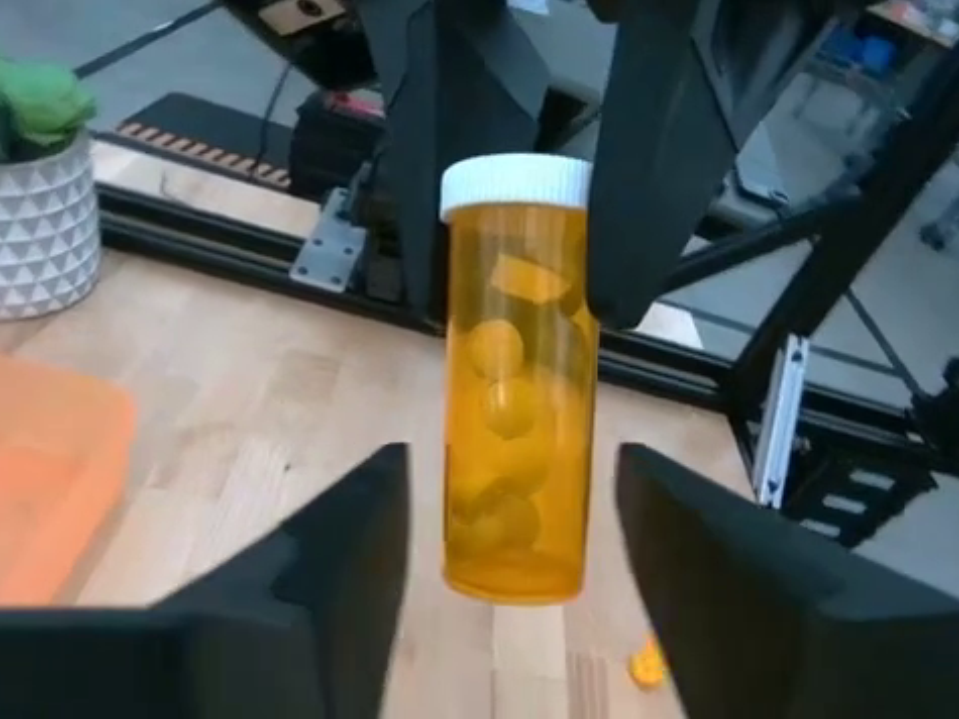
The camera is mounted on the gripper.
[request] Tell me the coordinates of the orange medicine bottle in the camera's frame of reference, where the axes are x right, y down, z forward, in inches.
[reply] (0.3, -0.8, 3.5)
